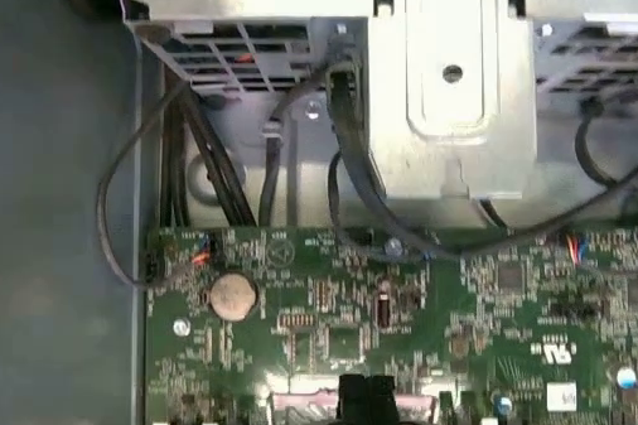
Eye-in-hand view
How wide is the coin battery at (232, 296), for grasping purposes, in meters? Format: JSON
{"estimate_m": 0.020}
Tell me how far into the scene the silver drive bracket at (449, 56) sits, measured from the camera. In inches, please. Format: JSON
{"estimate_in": 5.7}
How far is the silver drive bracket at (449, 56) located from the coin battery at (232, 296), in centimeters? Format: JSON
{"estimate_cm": 13.5}
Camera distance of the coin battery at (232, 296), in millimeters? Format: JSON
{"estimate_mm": 217}
